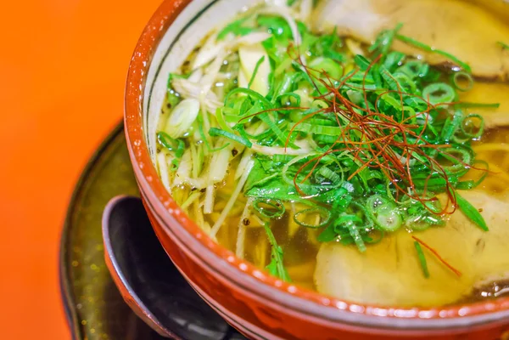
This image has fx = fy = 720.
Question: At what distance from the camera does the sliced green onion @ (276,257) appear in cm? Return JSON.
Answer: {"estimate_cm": 29.7}

